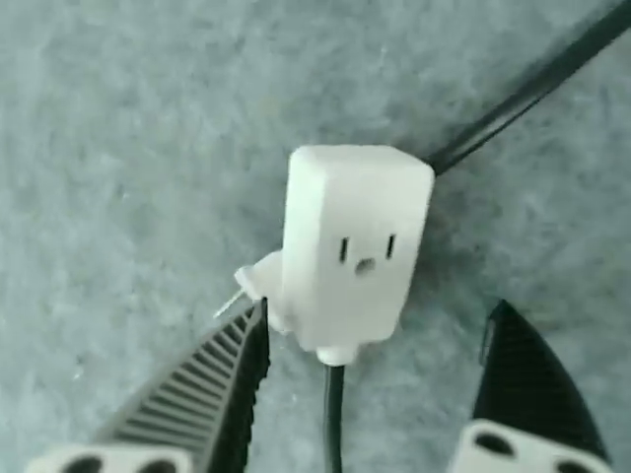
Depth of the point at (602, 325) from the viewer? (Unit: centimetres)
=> 11.6
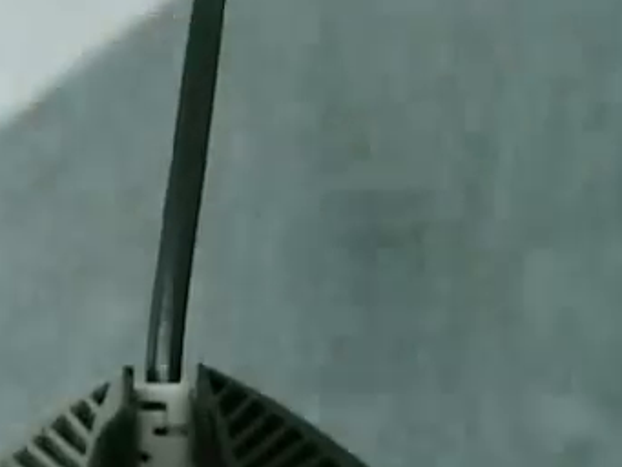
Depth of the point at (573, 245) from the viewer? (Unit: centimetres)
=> 33.8
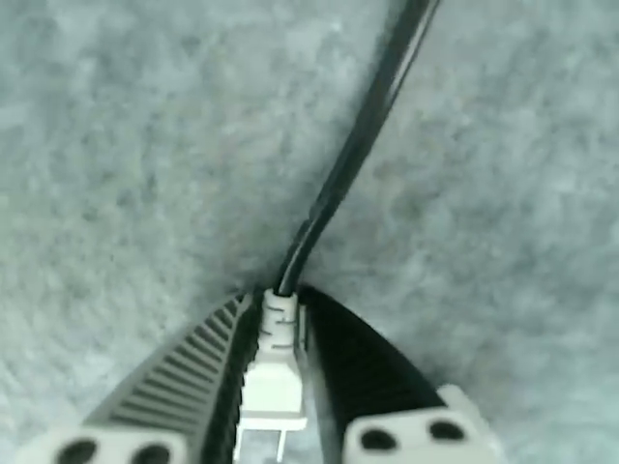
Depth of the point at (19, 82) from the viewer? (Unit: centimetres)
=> 10.9
